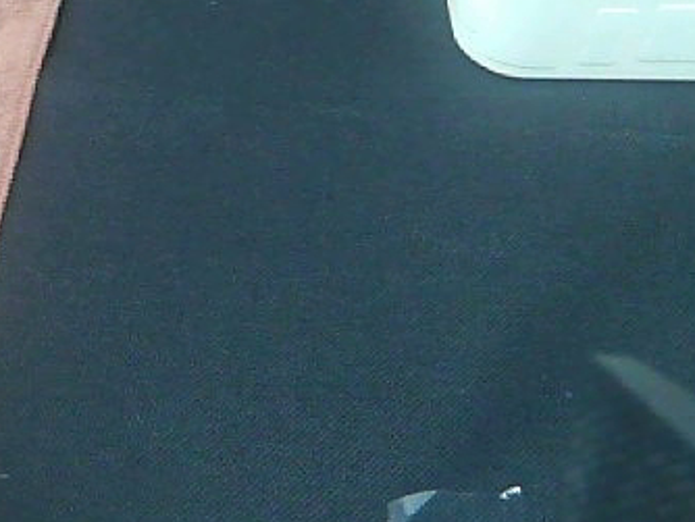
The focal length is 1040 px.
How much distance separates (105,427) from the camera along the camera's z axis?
373 mm

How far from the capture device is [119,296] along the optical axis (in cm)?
40.2

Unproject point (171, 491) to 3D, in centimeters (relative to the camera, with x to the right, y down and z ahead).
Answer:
(-6.1, 7.9, 36.2)

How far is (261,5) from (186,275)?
0.159 meters

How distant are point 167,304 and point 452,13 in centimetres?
20.1

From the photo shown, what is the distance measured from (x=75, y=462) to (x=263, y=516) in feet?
0.223

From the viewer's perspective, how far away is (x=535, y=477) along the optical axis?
1.236ft

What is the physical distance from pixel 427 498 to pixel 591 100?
0.203 m

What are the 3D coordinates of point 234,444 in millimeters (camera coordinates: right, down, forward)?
(-40, 64, 374)

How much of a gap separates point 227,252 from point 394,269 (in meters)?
0.067

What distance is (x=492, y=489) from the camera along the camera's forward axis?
0.373 meters

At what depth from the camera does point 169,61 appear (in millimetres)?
474

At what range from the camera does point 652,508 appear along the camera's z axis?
0.108 m

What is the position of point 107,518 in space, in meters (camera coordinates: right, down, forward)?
(-0.081, 0.087, 0.355)

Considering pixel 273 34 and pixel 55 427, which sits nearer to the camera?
pixel 55 427

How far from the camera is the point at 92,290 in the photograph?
40.3 centimetres

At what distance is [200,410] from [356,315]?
0.071 m

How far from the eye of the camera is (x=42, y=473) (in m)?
0.361

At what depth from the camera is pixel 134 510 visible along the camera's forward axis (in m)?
0.358

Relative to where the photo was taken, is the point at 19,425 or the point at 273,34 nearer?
the point at 19,425
